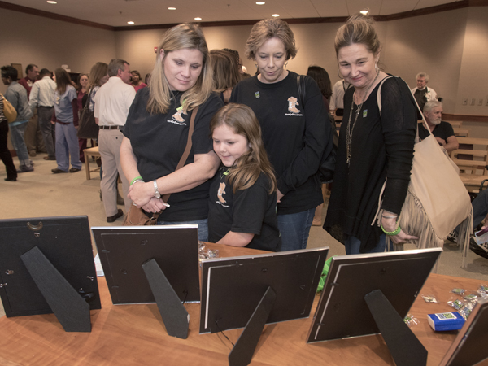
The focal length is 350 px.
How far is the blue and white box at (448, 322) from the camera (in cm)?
106.8
